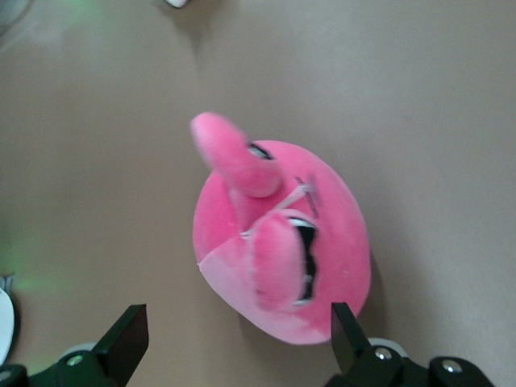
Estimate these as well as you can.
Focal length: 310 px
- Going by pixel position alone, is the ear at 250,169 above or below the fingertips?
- Above
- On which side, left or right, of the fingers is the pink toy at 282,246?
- Right
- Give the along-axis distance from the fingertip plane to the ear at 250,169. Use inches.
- 1.1 in
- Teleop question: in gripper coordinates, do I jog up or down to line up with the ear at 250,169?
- Up
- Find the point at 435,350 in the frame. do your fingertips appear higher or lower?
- Higher
